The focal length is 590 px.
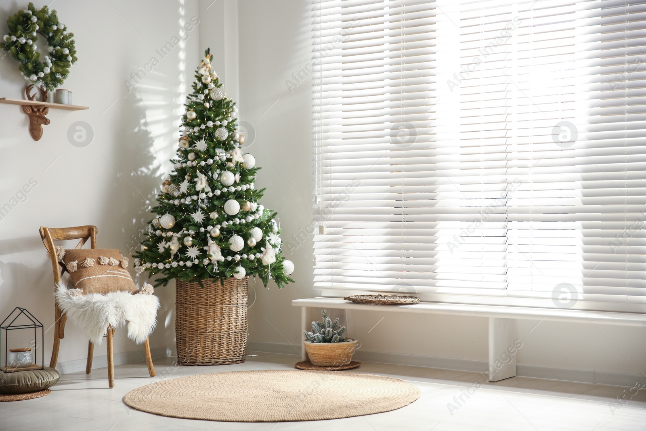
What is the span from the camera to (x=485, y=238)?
150 inches

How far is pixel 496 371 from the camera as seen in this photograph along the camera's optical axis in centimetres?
350

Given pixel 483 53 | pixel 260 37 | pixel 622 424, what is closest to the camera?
pixel 622 424

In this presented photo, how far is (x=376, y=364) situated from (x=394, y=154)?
148cm

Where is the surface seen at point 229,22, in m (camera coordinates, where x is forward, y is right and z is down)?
(4.82, -0.76, -1.58)

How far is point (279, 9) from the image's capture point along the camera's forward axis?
15.4ft

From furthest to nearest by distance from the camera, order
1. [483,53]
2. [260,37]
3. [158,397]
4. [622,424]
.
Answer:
[260,37]
[483,53]
[158,397]
[622,424]

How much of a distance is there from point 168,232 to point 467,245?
6.59 ft

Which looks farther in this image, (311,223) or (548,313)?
(311,223)

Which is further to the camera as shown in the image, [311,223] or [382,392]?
[311,223]

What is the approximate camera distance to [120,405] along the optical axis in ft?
9.77

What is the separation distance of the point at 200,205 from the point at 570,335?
249cm

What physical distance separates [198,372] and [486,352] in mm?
1875

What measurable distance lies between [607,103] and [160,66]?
10.3 feet

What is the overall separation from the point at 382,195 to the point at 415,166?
0.32 m

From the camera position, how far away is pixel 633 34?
341cm

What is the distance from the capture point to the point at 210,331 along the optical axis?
4086mm

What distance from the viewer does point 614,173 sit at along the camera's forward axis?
3.46m

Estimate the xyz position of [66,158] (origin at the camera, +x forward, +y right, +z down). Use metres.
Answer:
(3.83, -1.67, -0.37)

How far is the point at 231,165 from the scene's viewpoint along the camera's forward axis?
4.06 meters

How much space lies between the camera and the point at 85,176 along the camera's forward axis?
396 centimetres

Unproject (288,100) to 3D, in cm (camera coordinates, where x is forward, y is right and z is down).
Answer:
(463, -27, -90)

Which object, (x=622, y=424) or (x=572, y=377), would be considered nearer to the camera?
(x=622, y=424)
